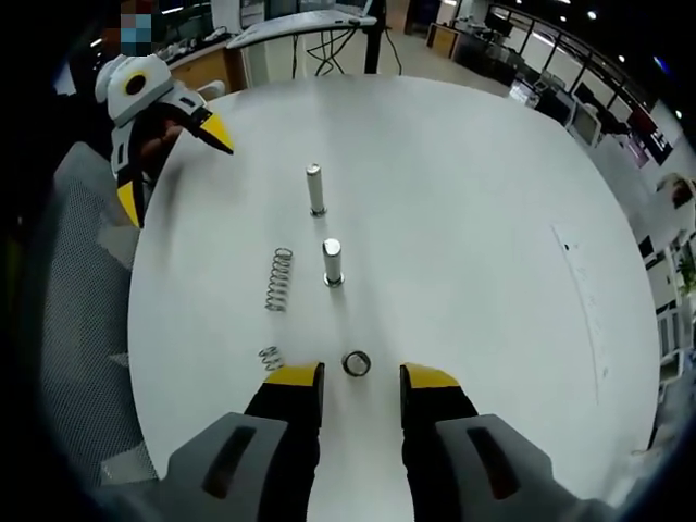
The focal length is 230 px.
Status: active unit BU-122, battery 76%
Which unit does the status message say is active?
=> BU-122
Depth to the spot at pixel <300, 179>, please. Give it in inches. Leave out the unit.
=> 9.4
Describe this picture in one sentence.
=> A wide-angle view from a gripper shows small metal parts and springs on a white table in an office, with another robot gripper at the left.
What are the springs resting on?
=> The springs are on the white table.
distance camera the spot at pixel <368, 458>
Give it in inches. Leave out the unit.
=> 5.3
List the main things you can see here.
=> Metal pins, springs, a small metal ring-shaped part, a white table, robot grippers, a mesh chair back
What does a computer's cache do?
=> It keeps frequently used data close at hand so it can be reached faster.
